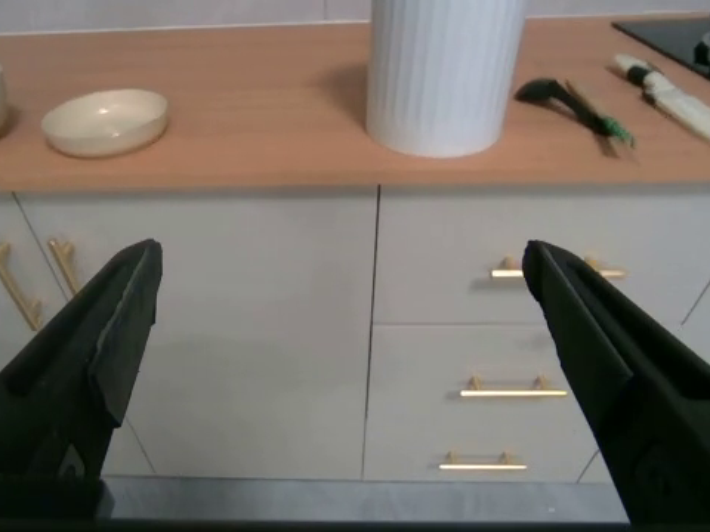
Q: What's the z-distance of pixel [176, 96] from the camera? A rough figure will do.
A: Maybe 58 cm.
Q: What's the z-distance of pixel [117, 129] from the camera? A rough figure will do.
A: Maybe 52 cm.
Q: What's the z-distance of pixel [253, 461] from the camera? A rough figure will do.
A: Maybe 82 cm.
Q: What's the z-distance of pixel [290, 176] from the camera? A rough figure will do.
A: Maybe 44 cm.
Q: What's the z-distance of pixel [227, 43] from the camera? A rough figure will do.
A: Maybe 78 cm.
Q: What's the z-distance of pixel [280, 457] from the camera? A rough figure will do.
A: Maybe 81 cm.
